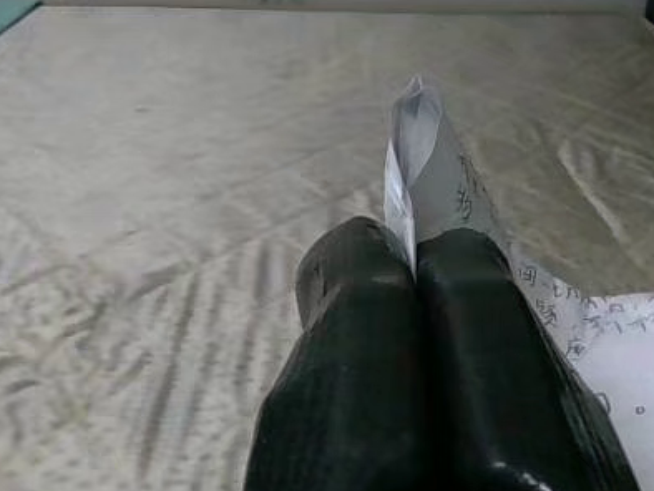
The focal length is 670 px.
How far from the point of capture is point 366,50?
3.659 feet

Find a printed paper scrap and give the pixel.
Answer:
[619, 370]

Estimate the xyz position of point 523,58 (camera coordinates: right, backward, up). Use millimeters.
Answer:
(327, -1094, 310)

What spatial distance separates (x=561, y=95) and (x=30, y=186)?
74.8 centimetres

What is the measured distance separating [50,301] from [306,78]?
0.537 meters

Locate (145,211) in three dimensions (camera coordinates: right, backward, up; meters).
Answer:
(-0.206, -0.773, 0.039)

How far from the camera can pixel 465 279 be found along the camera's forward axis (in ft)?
0.253

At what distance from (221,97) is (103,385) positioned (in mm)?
530

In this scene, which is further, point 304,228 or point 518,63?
point 518,63

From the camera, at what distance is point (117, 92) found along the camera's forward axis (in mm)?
1001

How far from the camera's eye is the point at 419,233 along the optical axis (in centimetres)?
9.8

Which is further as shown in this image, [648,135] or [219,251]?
[648,135]

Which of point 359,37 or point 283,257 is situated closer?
point 283,257

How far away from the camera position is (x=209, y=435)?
1.769 ft

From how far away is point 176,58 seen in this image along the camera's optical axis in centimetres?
108.9

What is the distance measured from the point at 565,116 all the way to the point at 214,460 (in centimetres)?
69.7

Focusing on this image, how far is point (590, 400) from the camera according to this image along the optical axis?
68 mm

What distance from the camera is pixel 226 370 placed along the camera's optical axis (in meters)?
0.590
